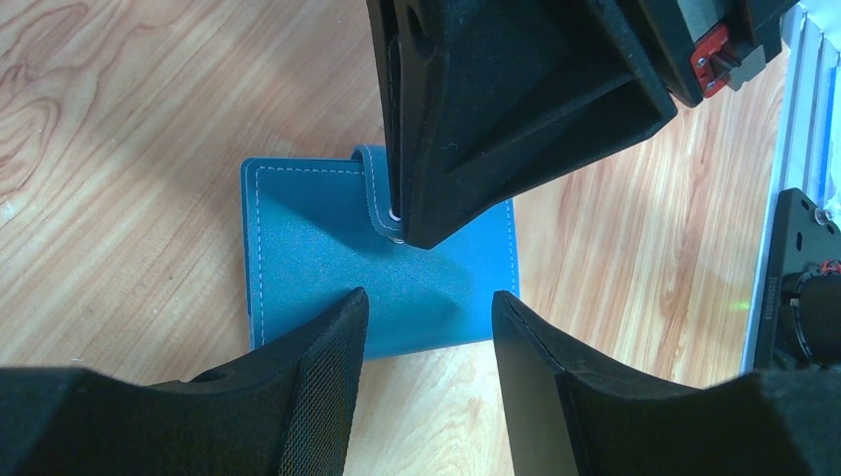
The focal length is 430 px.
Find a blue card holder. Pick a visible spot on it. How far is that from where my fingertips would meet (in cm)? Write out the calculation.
Where the fingertips would meet: at (426, 295), depth ~ 14.9 cm
Blue card holder: at (322, 232), depth ~ 14.8 cm
Ahead = object depth - fingertip depth = 14.8 - 14.9 = -0.1 cm
Right of the fingertips ~ -3.6 cm
Down from the fingertips ~ -2.2 cm
Distance = sqrt(ahead**2 + right**2 + down**2) = sqrt((-0.1)**2 + (-3.6)**2 + (-2.2)**2) = 4.2 cm
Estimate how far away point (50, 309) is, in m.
0.13
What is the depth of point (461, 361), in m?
0.19
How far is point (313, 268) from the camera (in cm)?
14.6
